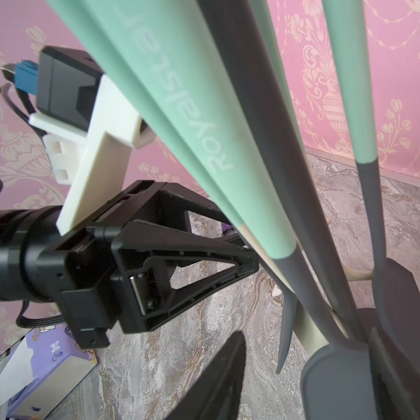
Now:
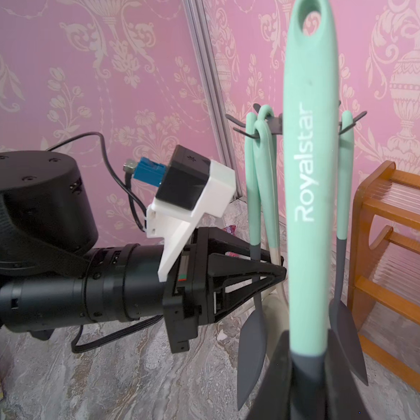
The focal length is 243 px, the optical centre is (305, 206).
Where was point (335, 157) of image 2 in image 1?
moved
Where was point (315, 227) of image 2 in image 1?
moved
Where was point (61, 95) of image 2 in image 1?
hidden
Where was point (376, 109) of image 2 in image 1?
out of view
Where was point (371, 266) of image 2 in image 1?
out of view
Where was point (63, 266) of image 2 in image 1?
moved
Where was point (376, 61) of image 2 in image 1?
out of view
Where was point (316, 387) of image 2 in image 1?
moved
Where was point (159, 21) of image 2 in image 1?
out of view
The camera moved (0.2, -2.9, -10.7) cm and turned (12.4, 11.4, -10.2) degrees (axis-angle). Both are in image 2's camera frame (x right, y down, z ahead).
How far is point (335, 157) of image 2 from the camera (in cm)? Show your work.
Same point in image 1: it moved, so can't triangulate
Depth by eye ≈ 6.3 cm
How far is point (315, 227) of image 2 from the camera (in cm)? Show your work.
Same point in image 1: it moved, so can't triangulate
Depth by eye ≈ 6.5 cm
